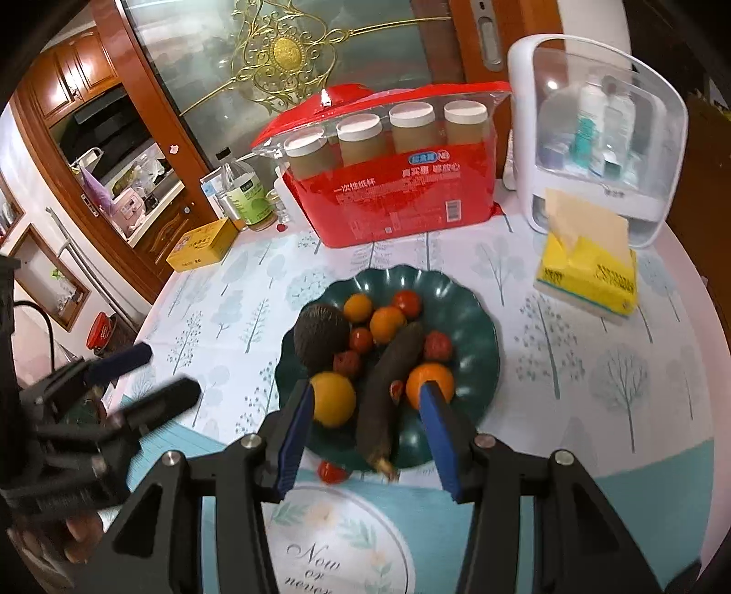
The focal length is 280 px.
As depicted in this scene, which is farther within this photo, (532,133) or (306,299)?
(306,299)

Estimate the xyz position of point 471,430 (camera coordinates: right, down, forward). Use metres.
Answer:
(0.036, 0.039, 0.084)

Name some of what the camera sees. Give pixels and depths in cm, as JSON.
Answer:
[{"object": "green plate", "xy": [475, 320], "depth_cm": 27.9}]

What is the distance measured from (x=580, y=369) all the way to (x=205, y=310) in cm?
57.8

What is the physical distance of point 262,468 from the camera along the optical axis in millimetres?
68

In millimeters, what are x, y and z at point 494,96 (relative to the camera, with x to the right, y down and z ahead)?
(155, -264, 234)

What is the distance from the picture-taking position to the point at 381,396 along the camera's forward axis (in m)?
0.25

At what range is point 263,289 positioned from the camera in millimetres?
436

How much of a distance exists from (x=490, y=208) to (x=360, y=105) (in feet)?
0.80

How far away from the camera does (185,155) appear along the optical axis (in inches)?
19.43

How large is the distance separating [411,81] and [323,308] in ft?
1.48

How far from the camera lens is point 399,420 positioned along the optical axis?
0.825ft

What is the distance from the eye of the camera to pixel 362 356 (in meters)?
0.30

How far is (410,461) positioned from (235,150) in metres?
0.68

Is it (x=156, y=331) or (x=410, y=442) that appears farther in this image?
(x=156, y=331)

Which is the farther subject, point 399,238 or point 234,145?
point 234,145

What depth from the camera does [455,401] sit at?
0.25 m

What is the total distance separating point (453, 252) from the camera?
37.1 centimetres
